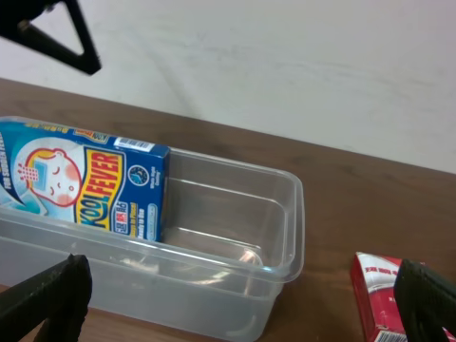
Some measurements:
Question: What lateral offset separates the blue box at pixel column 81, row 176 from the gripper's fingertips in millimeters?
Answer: 152 left

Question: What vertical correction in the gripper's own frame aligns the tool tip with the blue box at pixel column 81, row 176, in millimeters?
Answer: 54 down

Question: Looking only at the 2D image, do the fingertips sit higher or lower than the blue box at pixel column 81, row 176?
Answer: lower

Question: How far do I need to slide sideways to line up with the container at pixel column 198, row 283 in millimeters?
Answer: 32 left

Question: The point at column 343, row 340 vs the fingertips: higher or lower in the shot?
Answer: lower

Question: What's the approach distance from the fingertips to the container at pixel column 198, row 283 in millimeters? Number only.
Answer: 92

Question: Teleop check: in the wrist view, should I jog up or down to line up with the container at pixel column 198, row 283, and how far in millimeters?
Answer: 92 down

